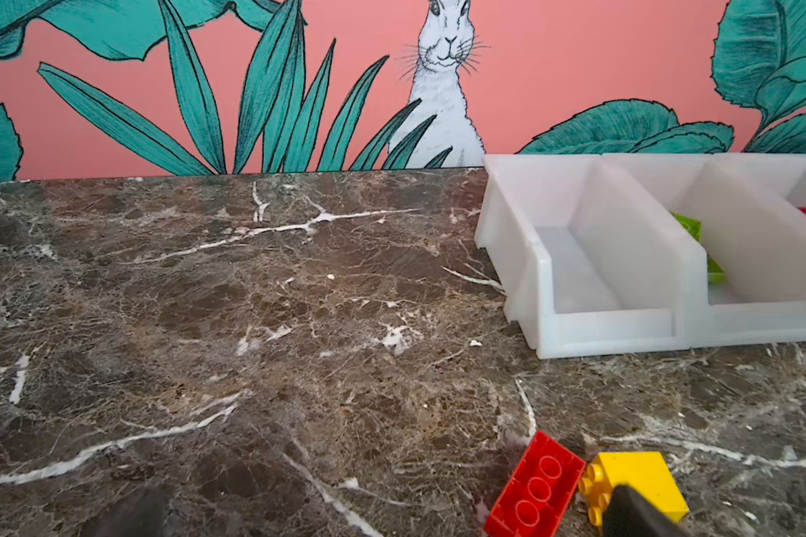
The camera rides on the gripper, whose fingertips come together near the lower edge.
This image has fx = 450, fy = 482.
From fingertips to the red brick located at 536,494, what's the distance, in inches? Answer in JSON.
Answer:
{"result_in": 8.2}
